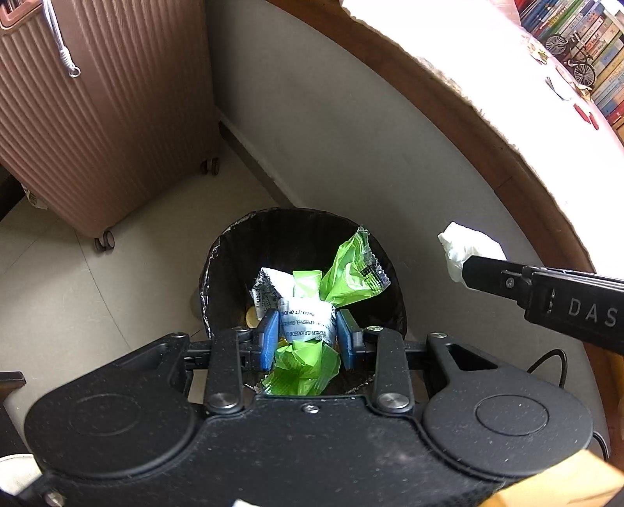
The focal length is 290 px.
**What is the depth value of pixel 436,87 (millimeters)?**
Maybe 230 mm.

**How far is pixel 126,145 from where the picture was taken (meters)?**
I'd say 0.525 m.

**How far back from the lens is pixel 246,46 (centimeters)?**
It's about 48.7 cm away.

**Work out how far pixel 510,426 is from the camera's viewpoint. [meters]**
Close to 0.042 m.

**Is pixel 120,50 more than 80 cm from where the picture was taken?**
no

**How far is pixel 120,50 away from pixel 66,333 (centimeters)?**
About 78.8 cm, straight-line.

